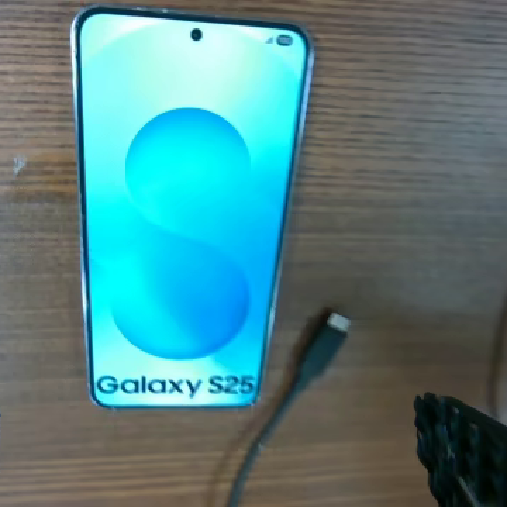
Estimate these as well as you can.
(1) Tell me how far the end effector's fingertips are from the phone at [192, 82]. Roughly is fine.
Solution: around 10cm
